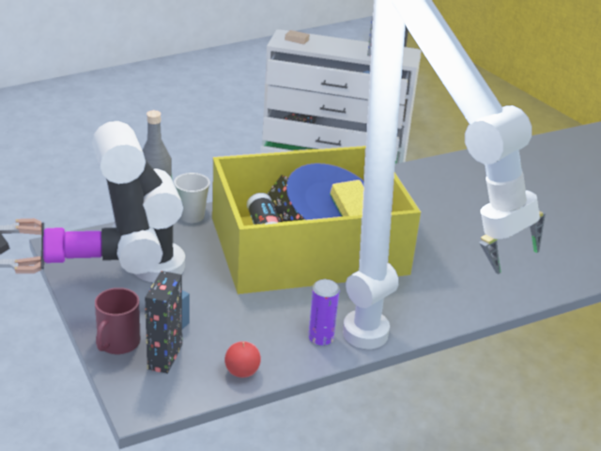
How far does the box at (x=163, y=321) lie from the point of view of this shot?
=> 5.8 feet
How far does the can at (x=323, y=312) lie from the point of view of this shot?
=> 6.1 feet
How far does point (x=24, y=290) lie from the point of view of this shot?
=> 10.9 feet
